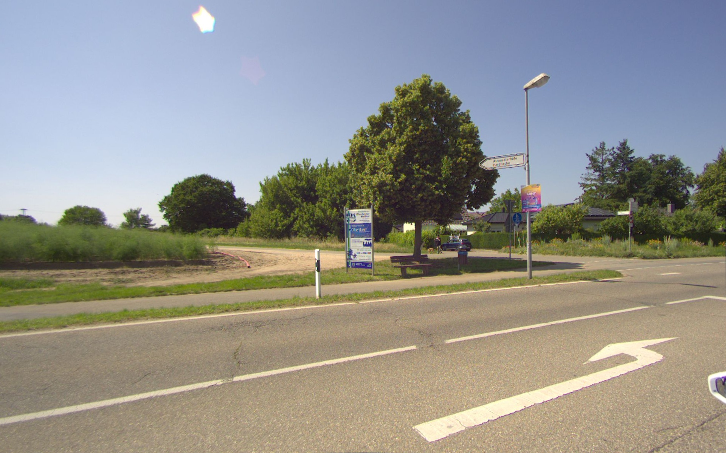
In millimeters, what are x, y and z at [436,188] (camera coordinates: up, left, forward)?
(1916, -3427, 17970)

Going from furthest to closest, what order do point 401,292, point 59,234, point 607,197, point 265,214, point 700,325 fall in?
point 607,197 > point 265,214 > point 59,234 > point 401,292 > point 700,325

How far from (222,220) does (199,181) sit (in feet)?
29.6

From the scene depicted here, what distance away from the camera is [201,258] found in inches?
728

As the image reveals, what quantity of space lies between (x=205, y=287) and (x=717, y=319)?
1214 cm

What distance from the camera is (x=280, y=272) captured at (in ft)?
46.9

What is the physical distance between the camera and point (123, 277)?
13.8 meters

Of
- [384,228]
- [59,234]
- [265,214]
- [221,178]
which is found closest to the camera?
[59,234]

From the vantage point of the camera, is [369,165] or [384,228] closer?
[369,165]

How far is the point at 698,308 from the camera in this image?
7.33m

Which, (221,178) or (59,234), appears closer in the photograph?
(59,234)

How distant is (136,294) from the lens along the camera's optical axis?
10.3 m

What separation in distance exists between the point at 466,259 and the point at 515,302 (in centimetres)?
1345

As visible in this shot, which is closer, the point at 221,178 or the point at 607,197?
the point at 607,197

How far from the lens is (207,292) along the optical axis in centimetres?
1056

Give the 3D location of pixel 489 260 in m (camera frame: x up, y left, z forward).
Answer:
(-1.61, -6.59, 19.86)

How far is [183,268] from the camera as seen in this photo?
16.2 meters

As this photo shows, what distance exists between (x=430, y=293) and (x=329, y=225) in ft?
140

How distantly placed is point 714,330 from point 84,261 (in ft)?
66.2

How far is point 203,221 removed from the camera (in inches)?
2844

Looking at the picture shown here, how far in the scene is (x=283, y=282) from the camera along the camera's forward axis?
12.6m

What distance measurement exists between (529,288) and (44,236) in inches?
802

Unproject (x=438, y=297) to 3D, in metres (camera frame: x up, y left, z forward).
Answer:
(-1.43, -1.58, 8.17)
